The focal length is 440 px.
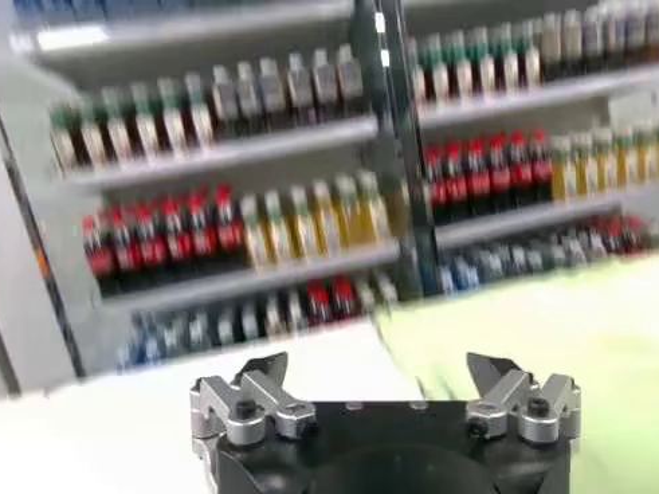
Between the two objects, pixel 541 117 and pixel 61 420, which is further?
pixel 541 117

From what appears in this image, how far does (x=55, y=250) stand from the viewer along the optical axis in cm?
122.9

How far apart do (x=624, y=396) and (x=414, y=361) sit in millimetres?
155

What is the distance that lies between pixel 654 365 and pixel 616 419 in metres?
0.07

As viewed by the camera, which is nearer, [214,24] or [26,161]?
[214,24]

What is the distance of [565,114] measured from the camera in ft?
4.33

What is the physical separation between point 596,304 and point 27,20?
132.6cm

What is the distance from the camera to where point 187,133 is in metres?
1.06

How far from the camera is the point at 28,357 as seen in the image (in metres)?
1.96

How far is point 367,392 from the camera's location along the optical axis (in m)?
0.34

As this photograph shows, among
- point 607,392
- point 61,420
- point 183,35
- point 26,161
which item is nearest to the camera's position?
point 607,392

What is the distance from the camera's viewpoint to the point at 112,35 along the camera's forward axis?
0.97 meters

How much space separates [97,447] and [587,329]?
1.328 feet

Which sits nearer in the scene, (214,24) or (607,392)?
(607,392)

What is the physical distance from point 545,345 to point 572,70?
1044 mm

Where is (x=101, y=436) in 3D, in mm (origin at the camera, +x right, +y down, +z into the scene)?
(-172, 144, 339)

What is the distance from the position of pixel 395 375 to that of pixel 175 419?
17.6cm

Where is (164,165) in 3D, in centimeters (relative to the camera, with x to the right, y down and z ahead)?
(-36.8, -18.1, 101.1)

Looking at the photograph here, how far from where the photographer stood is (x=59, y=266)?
4.087 feet

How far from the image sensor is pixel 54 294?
1202 mm

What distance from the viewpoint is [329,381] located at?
1.189ft

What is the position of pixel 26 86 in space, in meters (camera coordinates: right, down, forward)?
(-0.777, -0.411, 1.172)

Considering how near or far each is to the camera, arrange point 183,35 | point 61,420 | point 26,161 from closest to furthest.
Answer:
point 61,420, point 183,35, point 26,161
